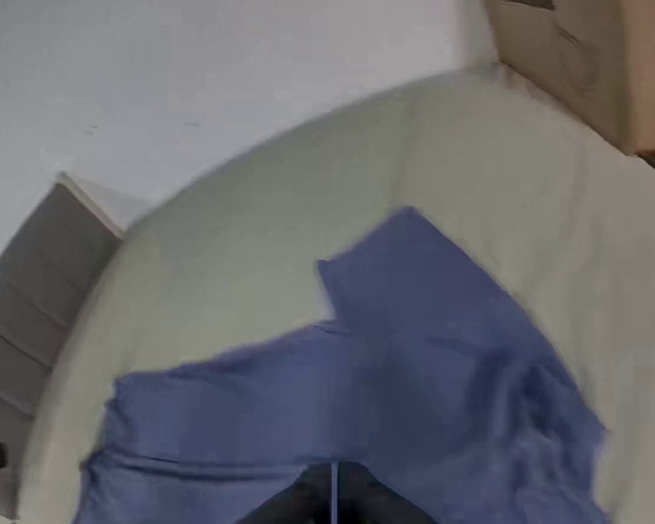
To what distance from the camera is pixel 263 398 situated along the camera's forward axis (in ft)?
1.20

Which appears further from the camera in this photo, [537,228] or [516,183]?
[516,183]

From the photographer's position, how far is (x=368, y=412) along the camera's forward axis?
30.0cm

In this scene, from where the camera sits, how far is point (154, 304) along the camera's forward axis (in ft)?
2.19

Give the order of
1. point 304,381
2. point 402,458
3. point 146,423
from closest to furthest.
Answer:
point 402,458, point 304,381, point 146,423

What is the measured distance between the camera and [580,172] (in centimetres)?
40.3

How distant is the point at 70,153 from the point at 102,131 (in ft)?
0.64

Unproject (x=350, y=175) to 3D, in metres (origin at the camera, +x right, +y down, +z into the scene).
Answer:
(0.043, -0.169, 0.644)

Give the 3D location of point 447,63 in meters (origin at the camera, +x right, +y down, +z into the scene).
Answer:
(0.335, -0.591, 0.844)

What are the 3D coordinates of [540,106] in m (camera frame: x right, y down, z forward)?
(0.430, -0.343, 0.570)

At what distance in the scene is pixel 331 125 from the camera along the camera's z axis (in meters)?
0.90

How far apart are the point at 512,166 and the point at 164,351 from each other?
0.65m

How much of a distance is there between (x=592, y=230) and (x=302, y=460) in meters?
0.43

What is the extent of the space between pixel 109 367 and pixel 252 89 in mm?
841

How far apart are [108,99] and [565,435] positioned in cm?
134.7

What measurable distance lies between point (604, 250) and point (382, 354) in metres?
0.29

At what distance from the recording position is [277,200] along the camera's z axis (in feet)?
2.33

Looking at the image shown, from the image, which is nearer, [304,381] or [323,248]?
[304,381]

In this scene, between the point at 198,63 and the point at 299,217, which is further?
the point at 198,63

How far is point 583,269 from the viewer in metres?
0.30

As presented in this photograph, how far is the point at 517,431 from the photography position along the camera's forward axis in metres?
0.22

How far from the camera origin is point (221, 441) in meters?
0.35

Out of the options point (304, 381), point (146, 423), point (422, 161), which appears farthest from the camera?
point (422, 161)
